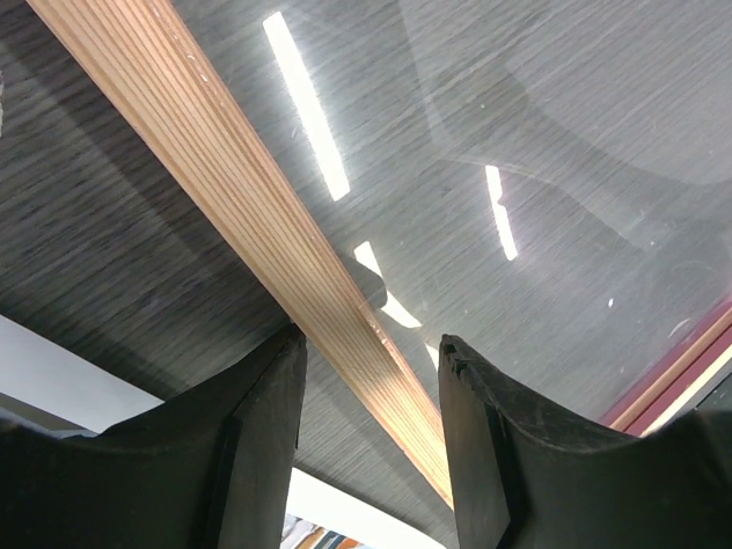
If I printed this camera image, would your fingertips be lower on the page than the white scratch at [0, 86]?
Yes.
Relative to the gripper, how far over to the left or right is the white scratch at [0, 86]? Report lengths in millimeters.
About 67 mm left.
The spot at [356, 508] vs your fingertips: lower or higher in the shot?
In the shot, the spot at [356, 508] appears lower than the fingertips.
